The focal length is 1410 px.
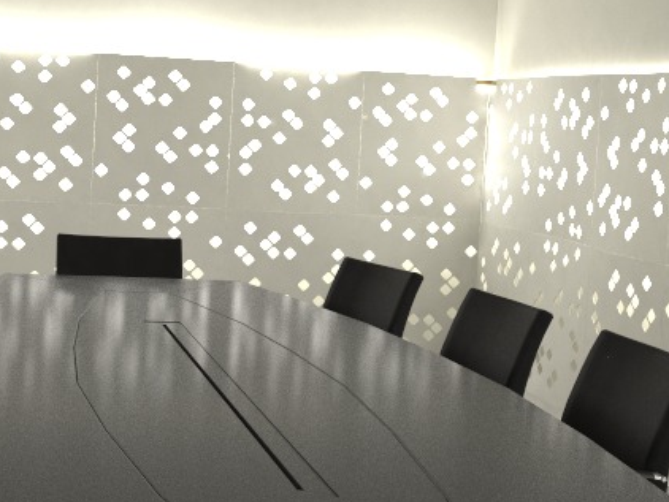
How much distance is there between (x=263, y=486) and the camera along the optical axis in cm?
201

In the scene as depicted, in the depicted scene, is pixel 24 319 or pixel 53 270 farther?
pixel 53 270

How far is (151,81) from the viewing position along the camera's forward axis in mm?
6198

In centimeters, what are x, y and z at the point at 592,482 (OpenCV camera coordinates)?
(39, 35, 216)

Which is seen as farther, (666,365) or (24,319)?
(24,319)

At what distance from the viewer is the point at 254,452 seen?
222cm

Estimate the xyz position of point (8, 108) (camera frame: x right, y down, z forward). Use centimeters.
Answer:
(-139, -61, 593)

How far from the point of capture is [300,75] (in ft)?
20.5

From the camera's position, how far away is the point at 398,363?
3.10 meters

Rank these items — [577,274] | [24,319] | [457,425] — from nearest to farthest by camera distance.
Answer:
[457,425], [24,319], [577,274]

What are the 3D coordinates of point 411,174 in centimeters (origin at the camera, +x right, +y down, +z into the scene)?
(35, -35, 641)

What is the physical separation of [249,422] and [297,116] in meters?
3.92

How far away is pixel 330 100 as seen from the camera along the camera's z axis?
247 inches

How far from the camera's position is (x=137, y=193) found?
20.5 ft

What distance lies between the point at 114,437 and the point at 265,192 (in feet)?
13.2

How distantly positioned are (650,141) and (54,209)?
255 cm

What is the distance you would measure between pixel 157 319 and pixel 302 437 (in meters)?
1.26

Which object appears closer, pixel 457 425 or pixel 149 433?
pixel 149 433

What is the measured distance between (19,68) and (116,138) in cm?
52

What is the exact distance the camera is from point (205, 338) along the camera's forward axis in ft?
10.8

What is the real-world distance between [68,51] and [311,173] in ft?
4.06

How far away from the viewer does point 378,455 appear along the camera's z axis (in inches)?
88.3

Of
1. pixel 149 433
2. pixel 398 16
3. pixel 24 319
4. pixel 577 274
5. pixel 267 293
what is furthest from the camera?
pixel 398 16
